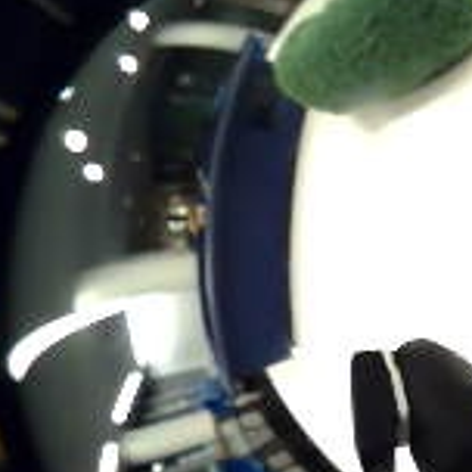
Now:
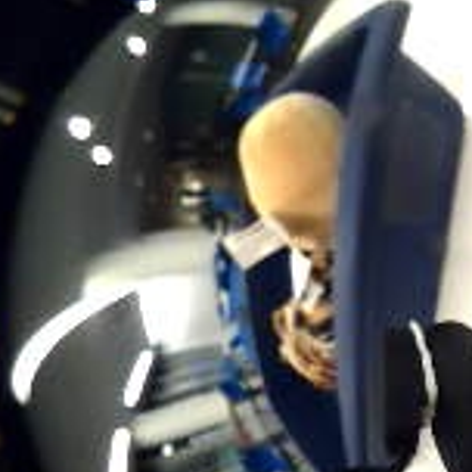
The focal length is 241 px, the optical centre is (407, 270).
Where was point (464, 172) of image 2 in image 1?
[310, 110]
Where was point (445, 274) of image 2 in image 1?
[299, 175]
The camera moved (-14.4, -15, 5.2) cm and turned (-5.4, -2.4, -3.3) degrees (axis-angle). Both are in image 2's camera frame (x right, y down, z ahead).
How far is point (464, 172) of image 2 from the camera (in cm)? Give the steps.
Same point in image 1: (310, 110)
Lens distortion: too large to triangulate
Depth ≈ 18.4 cm
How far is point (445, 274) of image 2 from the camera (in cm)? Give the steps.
Same point in image 1: (299, 175)
Lens distortion: too large to triangulate
Depth ≈ 20.3 cm
